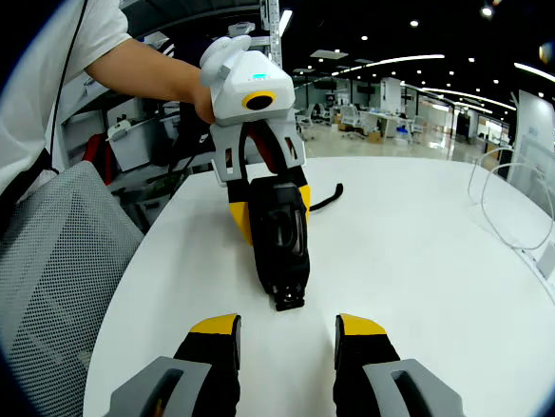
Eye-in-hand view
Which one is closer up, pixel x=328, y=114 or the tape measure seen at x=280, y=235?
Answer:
The tape measure seen at x=280, y=235
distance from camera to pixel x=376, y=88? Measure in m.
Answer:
~4.51 m
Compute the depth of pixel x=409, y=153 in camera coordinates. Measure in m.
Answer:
~2.81 m
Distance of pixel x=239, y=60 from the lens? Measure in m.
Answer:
~0.13 m
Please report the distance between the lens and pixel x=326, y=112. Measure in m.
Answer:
~4.84 m
